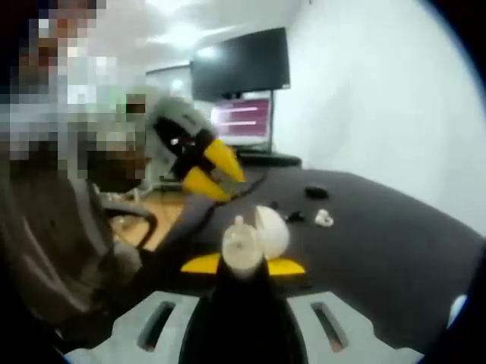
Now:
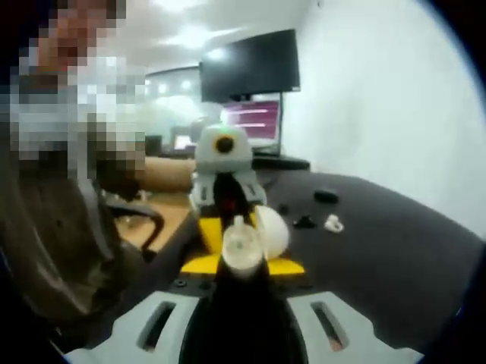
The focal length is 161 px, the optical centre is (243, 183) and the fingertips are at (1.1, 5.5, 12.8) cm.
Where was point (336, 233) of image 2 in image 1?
[327, 227]
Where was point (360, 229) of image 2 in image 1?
[352, 224]
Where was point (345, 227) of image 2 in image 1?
[336, 221]
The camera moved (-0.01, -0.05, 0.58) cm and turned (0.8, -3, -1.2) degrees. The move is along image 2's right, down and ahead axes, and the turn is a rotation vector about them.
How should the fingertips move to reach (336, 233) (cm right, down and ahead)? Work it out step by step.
In image 1: (327, 227)
Lens distortion: too large to triangulate
Depth by eye ≈ 18.6 cm
Right of the camera ≈ 12.8 cm
Down from the camera ≈ 6.8 cm
From the fingertips = (right, down, depth) − fingertips = (12.8, 6.8, 18.6) − (1.1, 5.5, 12.8) = (11.7, 1.3, 5.8) cm
Would the fingertips close on that exact spot? no
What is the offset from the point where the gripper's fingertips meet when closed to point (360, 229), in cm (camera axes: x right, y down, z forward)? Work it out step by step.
In image 1: (352, 224)
Lens distortion: too large to triangulate
Depth by eye ≈ 19.1 cm
Right of the camera ≈ 17.8 cm
Down from the camera ≈ 7.0 cm
From the fingertips = (right, down, depth) − fingertips = (17.8, 7.0, 19.1) − (1.1, 5.5, 12.8) = (16.7, 1.5, 6.3) cm
Would the fingertips close on that exact spot? no
